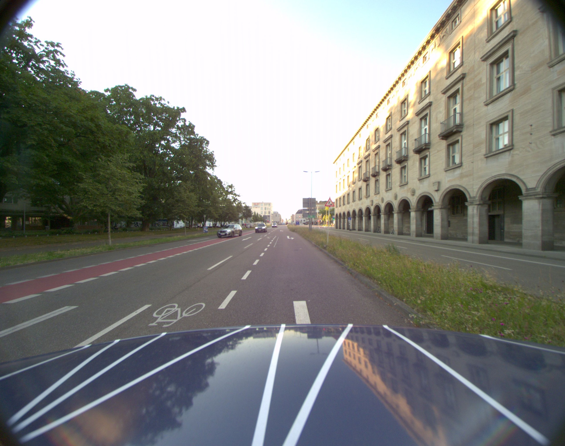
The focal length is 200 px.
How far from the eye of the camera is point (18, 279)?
672cm

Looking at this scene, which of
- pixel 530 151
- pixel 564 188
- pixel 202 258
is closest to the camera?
pixel 202 258

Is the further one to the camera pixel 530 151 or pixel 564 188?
pixel 564 188

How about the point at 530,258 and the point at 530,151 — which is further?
the point at 530,151

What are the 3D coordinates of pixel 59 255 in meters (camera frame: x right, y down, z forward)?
(-12.54, 1.70, 11.11)

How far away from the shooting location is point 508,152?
42.7ft

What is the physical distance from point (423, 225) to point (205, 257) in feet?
90.5

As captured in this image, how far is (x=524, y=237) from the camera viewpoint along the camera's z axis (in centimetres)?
1214

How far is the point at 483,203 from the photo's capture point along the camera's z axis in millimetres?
14906

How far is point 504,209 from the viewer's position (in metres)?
16.5

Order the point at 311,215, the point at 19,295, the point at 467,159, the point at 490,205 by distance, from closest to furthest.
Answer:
the point at 19,295 < the point at 467,159 < the point at 490,205 < the point at 311,215

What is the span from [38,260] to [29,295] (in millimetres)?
6816

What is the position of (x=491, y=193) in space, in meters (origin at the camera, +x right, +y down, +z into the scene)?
(15.47, -2.40, 14.80)

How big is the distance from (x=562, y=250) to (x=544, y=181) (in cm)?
446

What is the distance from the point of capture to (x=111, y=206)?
44.7 feet

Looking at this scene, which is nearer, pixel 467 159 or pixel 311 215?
pixel 467 159

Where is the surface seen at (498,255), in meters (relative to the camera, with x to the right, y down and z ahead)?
(12.52, 1.74, 11.55)

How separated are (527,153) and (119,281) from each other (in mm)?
21602

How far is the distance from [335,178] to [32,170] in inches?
2263

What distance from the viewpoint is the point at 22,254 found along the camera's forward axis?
11213mm

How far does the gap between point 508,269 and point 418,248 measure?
6630 mm

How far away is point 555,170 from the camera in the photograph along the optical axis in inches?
423

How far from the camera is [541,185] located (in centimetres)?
1135
